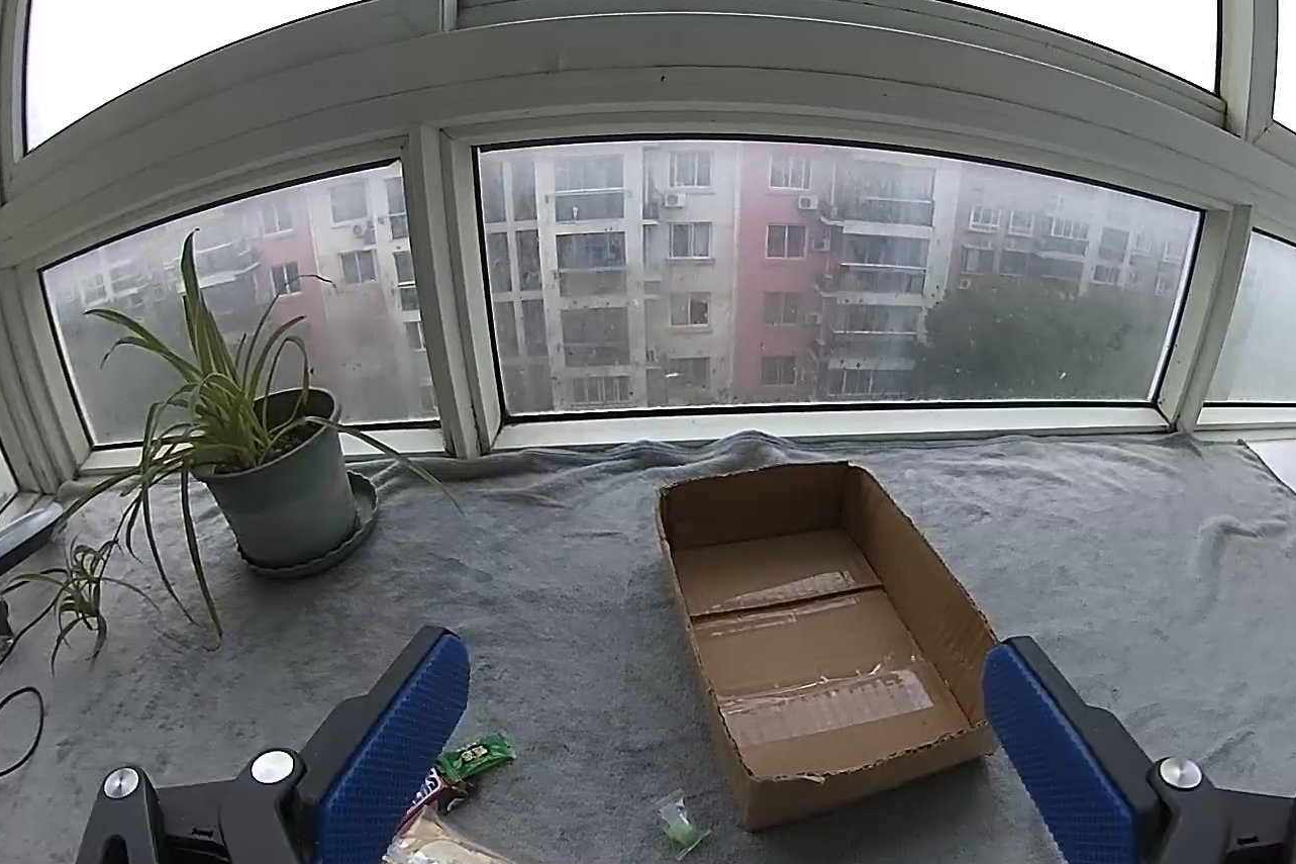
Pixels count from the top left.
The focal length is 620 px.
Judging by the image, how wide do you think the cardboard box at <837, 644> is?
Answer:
Approx. 18.5 centimetres
